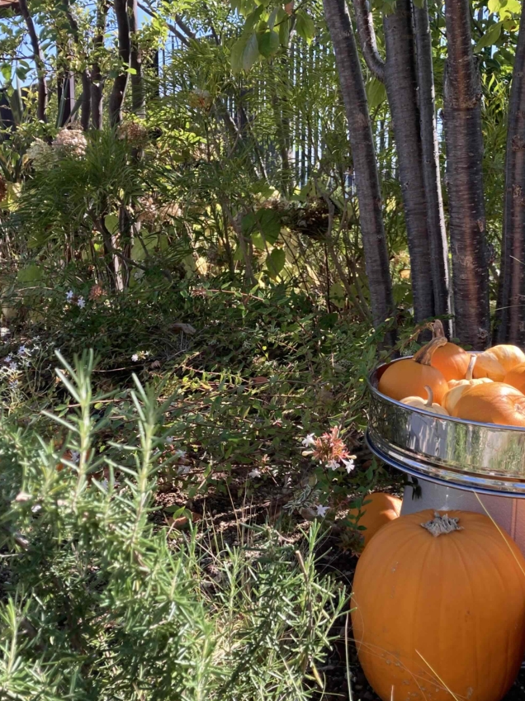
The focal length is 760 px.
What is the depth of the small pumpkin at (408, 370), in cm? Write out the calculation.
Edge pixels: (377, 385), (448, 385)
Actual span ≈ 15.7 cm
Span in pixels = 448 − 377 = 71 px
Distance = focal length × actual span / span in pixels = 760 × 15.7 / 71 = 168.1 cm
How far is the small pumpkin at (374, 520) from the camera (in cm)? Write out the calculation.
Edge pixels: (359, 532), (400, 498)
Actual span ≈ 12.9 cm
Span in pixels = √((400 − 359)² + (532 − 498)²) = 53 px
Distance = focal length × actual span / span in pixels = 760 × 12.9 / 53 = 185.0 cm
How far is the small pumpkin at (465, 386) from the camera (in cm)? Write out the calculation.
Edge pixels: (448, 413), (488, 377)
Actual span ≈ 11.2 cm
Span in pixels = √((488 − 448)² + (413 − 377)²) = 54 px
Distance = focal length × actual span / span in pixels = 760 × 11.2 / 54 = 157.6 cm
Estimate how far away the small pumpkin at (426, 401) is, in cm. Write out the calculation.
Edge pixels: (400, 400), (449, 414)
Actual span ≈ 10.6 cm
Span in pixels = √((449 − 400)² + (414 − 400)²) = 51 px
Distance = focal length × actual span / span in pixels = 760 × 10.6 / 51 = 158.0 cm
